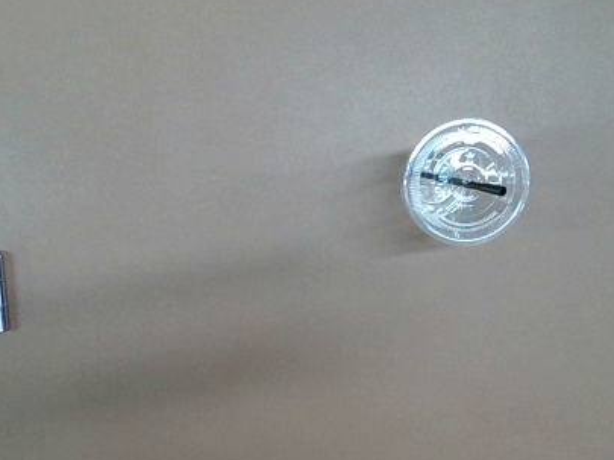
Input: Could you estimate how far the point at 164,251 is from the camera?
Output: 0.616 m
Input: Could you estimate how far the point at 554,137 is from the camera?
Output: 0.590 m
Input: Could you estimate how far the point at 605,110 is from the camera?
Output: 0.586 m
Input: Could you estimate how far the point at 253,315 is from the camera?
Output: 0.619 m
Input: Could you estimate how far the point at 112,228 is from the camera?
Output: 0.615 m
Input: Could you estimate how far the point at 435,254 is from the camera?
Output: 0.606 m
